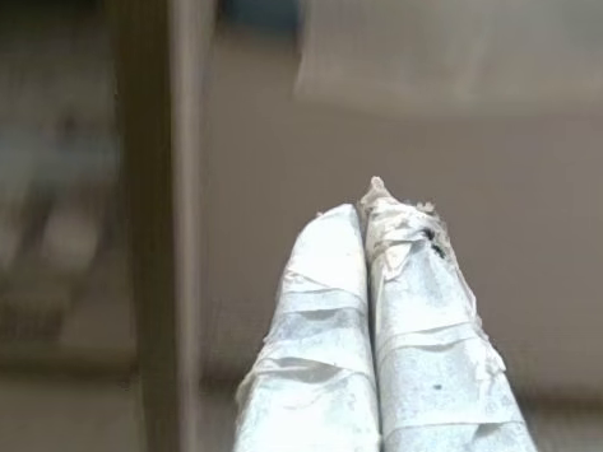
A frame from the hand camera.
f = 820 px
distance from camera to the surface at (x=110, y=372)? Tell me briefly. Around 37.8 inches.
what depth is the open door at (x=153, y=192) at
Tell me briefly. Around 8.7 inches.
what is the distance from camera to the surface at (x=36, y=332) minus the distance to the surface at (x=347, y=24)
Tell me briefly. Roughly 7.8 inches farther from the camera.
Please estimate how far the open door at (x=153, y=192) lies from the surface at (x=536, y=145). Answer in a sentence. That's roughly 21.9 inches.
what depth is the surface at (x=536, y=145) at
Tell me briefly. Around 28.2 inches.
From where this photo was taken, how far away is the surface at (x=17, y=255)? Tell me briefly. Somewhere near 34.3 inches.
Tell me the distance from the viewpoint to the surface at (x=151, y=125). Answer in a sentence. Its depth is about 8.2 inches.
